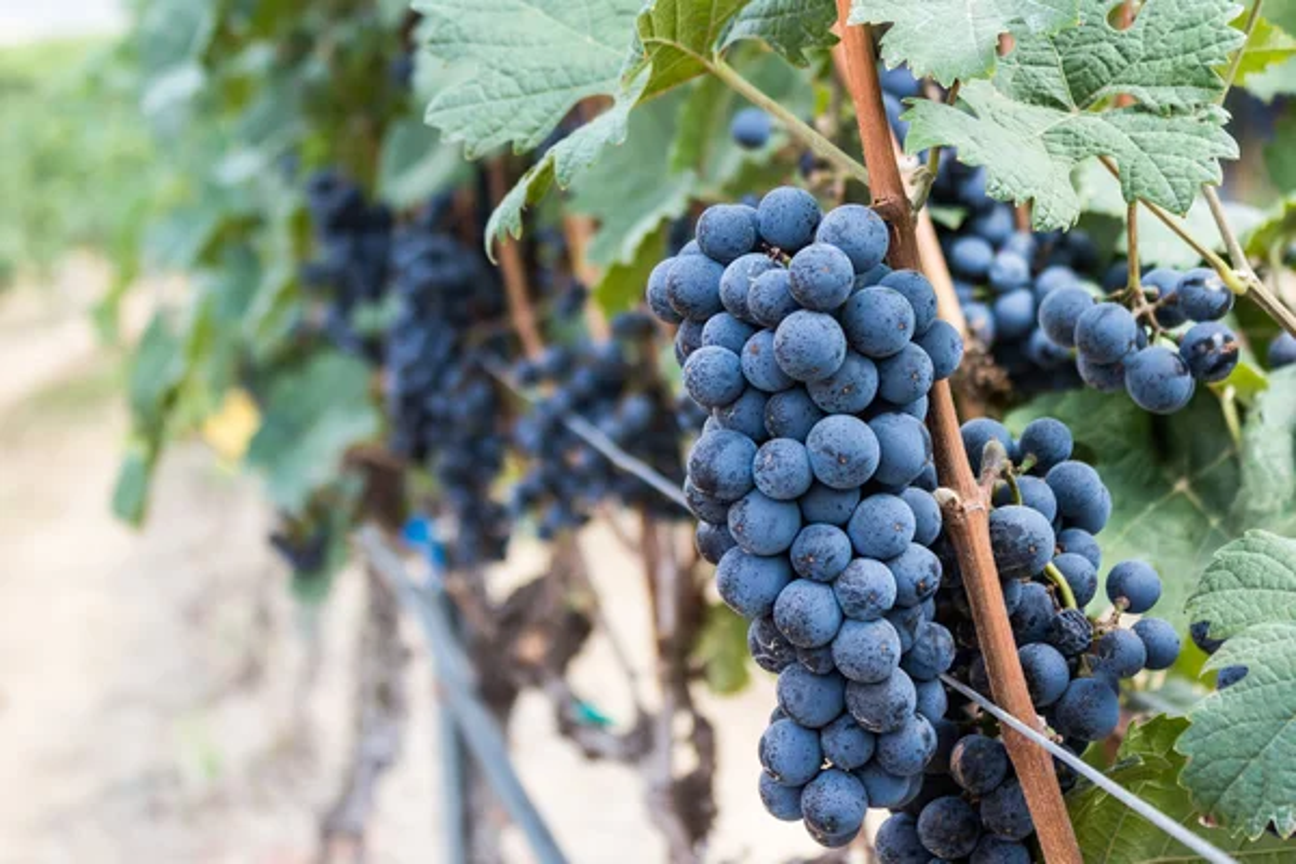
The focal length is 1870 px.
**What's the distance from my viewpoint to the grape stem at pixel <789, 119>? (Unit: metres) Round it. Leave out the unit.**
0.48

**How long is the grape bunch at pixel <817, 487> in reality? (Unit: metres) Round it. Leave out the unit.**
0.15

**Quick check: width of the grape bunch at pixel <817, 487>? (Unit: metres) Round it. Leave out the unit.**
0.06

